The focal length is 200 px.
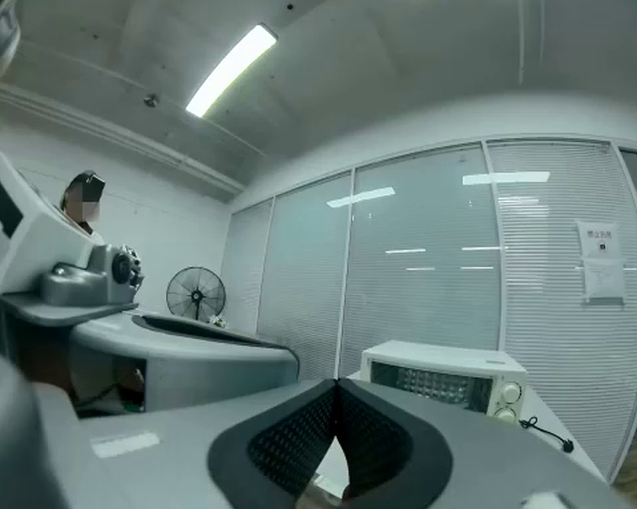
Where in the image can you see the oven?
(442, 376)

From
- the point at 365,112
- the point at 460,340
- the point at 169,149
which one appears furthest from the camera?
the point at 169,149

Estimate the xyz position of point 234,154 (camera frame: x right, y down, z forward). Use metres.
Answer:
(-1.360, -1.626, 3.054)

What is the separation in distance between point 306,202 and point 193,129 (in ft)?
7.202

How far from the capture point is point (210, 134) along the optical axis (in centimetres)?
264.1

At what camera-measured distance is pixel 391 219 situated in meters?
1.417

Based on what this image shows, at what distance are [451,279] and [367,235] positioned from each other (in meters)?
0.688

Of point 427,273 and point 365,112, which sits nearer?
point 427,273

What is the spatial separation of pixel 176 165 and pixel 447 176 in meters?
3.017

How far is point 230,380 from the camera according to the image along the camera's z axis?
0.067 metres

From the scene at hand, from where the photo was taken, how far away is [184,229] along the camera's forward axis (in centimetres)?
258.6

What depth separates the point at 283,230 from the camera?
2.141m

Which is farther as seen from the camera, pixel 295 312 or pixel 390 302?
pixel 295 312

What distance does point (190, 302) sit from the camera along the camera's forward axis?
2.351 metres

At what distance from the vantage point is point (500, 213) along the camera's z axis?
0.946m

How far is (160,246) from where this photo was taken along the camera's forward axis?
231.8cm

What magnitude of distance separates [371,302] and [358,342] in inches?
12.20

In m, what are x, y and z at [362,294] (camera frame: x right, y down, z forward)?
(0.320, 0.289, 1.413)
